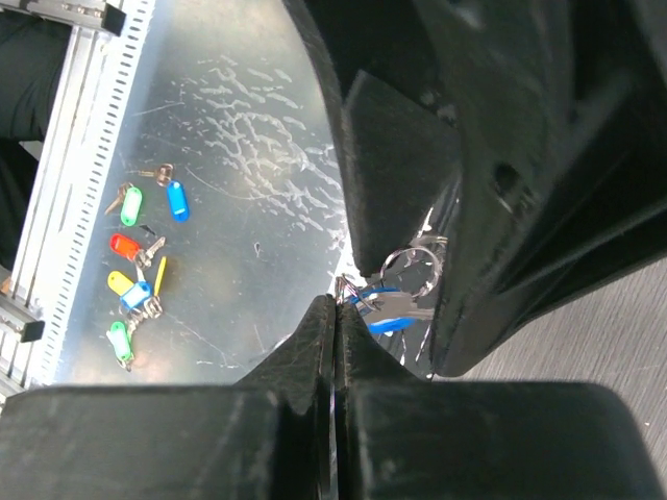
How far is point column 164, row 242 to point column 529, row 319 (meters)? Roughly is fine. Just about 0.50 meters.
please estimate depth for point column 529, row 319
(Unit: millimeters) 121 millimeters or so.
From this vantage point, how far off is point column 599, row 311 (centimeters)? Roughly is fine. Point column 599, row 311 sits about 37 centimeters away.
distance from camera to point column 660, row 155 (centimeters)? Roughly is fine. Somewhere near 8 centimeters.
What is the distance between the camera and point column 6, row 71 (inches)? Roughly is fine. I'd estimate 26 inches.
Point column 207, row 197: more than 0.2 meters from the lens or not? Yes.
